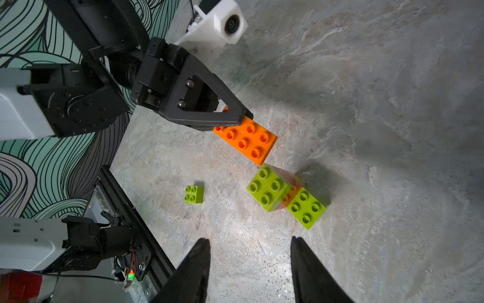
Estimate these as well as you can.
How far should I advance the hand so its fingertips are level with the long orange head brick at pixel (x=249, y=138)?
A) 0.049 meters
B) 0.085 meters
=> B) 0.085 meters
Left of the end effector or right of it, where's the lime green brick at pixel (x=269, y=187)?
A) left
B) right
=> B) right
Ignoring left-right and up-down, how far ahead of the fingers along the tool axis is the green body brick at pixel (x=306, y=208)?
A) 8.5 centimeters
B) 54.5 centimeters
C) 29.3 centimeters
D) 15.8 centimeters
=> A) 8.5 centimeters
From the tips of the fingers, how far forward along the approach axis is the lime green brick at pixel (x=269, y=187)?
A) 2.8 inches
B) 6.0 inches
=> A) 2.8 inches
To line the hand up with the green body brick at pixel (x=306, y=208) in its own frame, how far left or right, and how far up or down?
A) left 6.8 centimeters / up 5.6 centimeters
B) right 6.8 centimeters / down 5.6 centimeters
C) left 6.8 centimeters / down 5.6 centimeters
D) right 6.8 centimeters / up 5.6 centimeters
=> B) right 6.8 centimeters / down 5.6 centimeters
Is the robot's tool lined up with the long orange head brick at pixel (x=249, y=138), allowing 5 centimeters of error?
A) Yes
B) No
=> A) Yes
